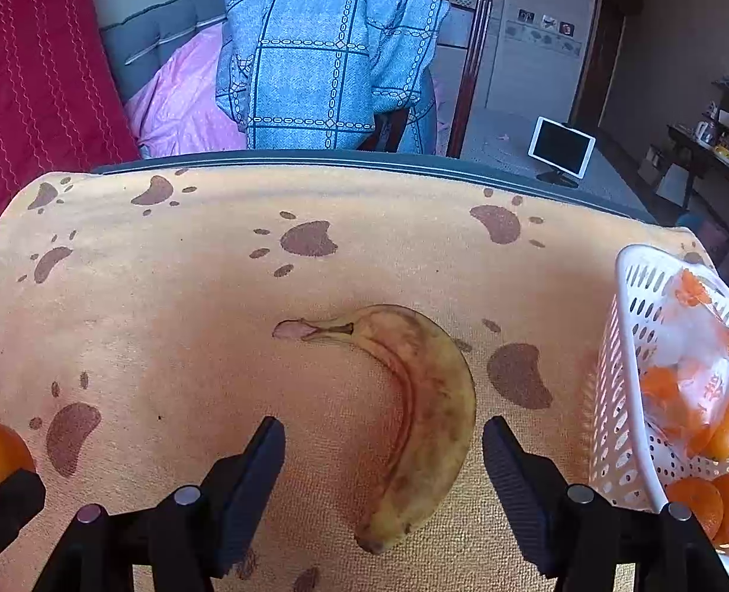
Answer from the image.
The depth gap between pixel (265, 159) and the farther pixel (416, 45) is 19.5cm.
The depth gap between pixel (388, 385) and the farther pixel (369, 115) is 36.2cm.
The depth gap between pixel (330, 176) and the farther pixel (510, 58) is 236.6cm.
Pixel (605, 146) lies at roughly 320.3cm from the camera.
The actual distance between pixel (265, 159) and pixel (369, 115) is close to 27.4cm.
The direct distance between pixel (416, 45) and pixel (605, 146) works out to 394.1cm.
